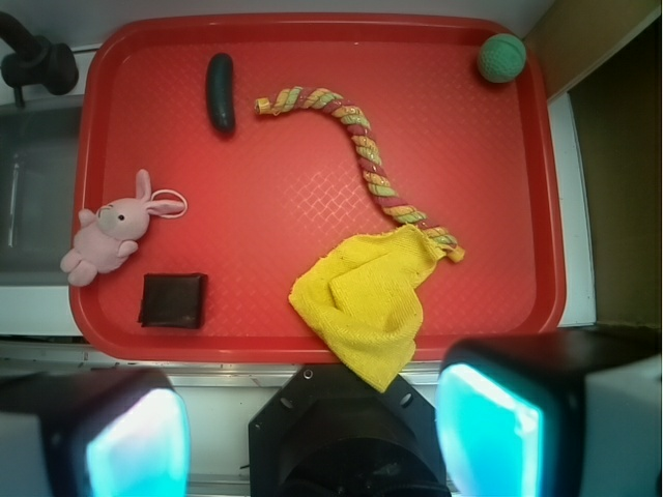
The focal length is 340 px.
How far away does the spot at <357, 429> sit from the point where this was shot? Report lengths in inches. Return JSON. -> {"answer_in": 8.2}
How far away does the yellow cloth @ <367, 295> sit from the point where this was shot? Report lengths in inches. Return JSON. -> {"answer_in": 10.6}
How far away does the spot at <578, 64> sit from the point where this was shot? Report lengths in inches. Return JSON. -> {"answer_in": 10.0}
